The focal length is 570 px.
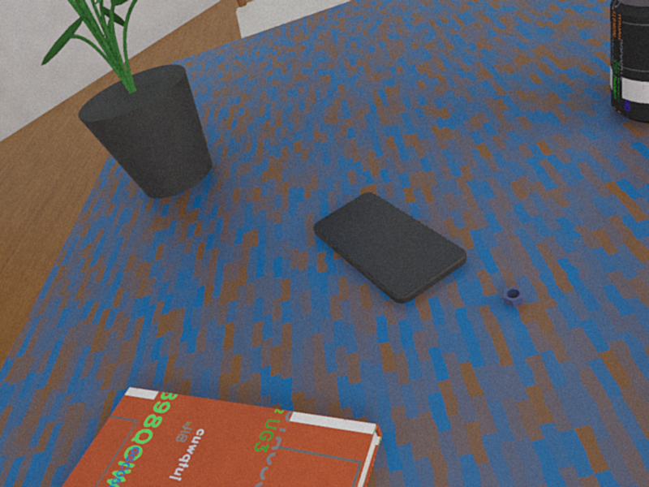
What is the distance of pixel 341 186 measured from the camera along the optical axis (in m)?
0.58

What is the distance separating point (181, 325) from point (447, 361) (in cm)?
23.5

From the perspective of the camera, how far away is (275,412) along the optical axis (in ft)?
1.22

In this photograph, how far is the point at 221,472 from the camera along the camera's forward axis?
1.147ft

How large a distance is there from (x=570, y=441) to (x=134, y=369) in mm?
329

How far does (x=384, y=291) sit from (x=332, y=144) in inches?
10.63

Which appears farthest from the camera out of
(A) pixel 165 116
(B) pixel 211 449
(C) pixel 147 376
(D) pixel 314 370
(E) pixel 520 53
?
(E) pixel 520 53

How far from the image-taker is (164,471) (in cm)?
36.3

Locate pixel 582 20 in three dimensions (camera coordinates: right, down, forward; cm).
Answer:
(32.1, -27.7, 71.0)

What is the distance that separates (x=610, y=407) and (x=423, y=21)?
0.71 metres

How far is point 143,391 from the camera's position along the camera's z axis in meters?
0.42

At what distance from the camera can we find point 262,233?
56.3 cm

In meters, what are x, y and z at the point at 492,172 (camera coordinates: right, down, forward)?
(0.154, -0.065, 0.524)

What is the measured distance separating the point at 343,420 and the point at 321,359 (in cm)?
6.8

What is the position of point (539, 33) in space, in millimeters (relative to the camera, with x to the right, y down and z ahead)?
(270, -264, 720)

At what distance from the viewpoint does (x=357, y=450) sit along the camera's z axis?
1.093 ft

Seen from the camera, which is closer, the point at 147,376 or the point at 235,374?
the point at 235,374

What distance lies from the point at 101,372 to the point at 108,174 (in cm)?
39.7

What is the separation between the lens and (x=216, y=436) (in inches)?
14.65

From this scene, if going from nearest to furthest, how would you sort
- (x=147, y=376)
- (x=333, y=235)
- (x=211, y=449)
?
(x=211, y=449) → (x=147, y=376) → (x=333, y=235)

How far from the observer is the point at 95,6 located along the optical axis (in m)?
0.60

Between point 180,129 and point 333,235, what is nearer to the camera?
point 333,235
